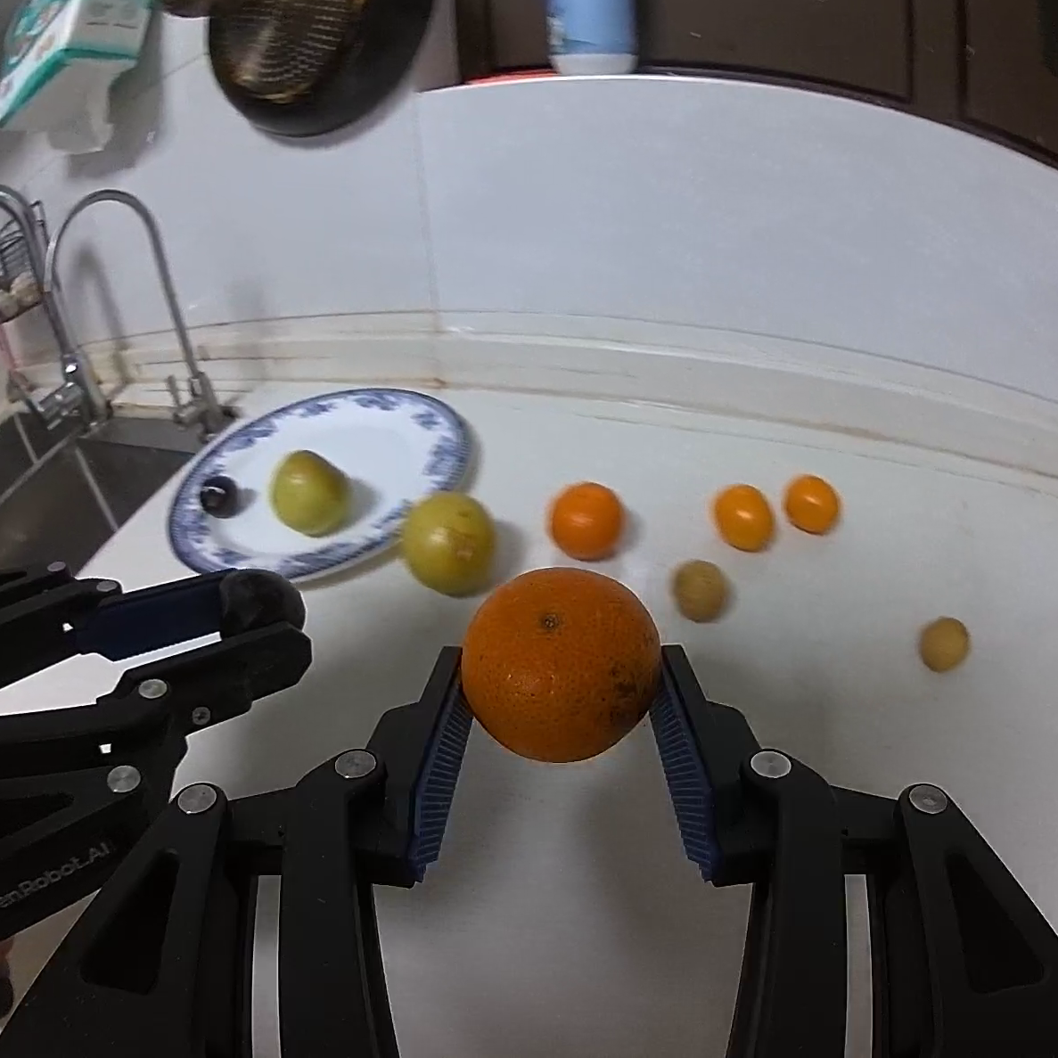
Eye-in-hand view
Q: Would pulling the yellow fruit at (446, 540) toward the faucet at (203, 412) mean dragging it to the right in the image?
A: No.
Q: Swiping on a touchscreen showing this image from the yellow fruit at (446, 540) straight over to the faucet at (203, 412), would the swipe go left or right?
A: Left.
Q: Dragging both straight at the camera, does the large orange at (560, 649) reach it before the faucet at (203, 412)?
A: Yes.
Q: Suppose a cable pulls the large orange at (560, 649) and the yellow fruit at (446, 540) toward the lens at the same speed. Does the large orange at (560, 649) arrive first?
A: Yes.
